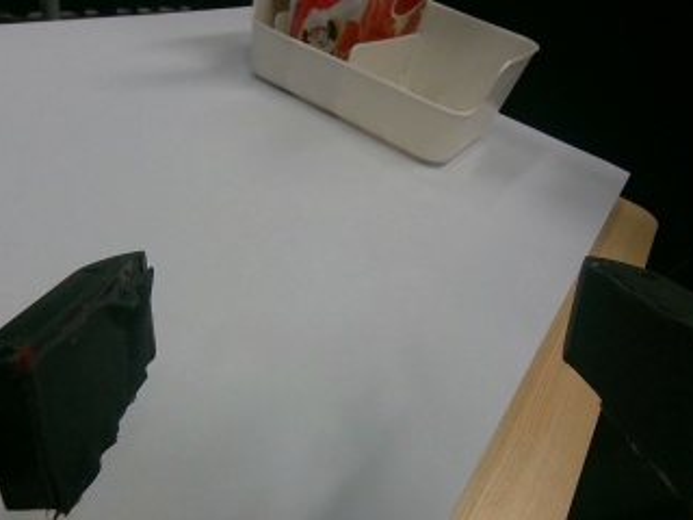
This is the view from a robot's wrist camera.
When you look at this picture and think about how far things are from the camera, which would you say is nearer, the point at (501, 274) or the point at (81, 354)?
The point at (81, 354)

When you look at this picture and think about how far things are from the camera, which would you say is nearer, the point at (94, 453) or the point at (254, 107)?
The point at (94, 453)

When you look at this picture and think about how far things are from the camera, which would you say is nearer, the point at (557, 401) or the point at (416, 395)?
The point at (416, 395)

How far into the scene is the point at (37, 479), counting from the camera? Answer in millimeters. A rough figure will do.
~61 millimeters

How far does the point at (416, 395) sit from the point at (81, 354)? Answer in millimeters. A rough figure will do.
~175 millimeters

